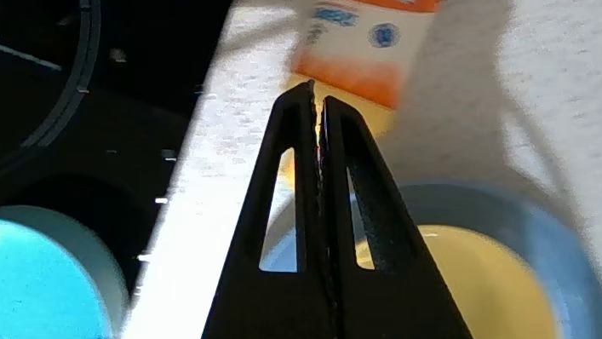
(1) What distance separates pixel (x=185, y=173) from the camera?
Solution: 0.29 metres
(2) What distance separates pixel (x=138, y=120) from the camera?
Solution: 0.29 metres
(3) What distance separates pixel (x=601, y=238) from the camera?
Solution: 0.31 metres
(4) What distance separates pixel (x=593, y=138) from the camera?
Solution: 0.30 metres
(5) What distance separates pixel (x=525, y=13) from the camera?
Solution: 0.28 metres
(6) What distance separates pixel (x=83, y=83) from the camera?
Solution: 0.28 metres
